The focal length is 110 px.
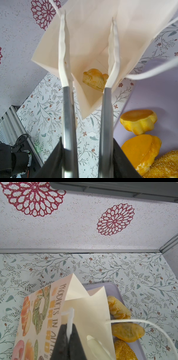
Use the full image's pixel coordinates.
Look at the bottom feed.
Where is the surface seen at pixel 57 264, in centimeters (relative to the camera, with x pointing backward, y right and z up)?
(-53.2, -16.3, 2.8)

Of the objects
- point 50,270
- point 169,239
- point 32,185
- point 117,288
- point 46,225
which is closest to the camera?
point 32,185

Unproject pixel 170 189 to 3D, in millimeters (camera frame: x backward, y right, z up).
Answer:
(-367, 230, 222)

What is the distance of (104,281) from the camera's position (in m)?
0.582

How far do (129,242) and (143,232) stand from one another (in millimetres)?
84

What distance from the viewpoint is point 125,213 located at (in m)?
0.532

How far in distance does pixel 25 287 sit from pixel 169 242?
893mm

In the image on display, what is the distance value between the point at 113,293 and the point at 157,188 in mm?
390

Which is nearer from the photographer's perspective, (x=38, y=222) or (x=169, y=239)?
(x=38, y=222)

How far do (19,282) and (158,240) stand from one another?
0.833 m

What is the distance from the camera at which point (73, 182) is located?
249 mm

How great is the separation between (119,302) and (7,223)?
0.545m

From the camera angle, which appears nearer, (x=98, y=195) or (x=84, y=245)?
(x=98, y=195)

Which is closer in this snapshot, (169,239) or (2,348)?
(2,348)

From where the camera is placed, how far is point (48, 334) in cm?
12.2

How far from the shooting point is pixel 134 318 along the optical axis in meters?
0.545

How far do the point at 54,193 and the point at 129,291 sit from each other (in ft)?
1.724

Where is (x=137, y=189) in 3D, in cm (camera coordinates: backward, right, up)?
(-31.6, 12.2, 20.2)

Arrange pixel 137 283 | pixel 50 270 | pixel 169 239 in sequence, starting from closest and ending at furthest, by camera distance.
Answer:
pixel 50 270 < pixel 137 283 < pixel 169 239

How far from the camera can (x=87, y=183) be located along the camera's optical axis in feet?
0.854

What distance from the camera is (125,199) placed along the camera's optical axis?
473 millimetres

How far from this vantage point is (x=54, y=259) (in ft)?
1.774

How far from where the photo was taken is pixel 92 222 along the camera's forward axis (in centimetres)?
52.6
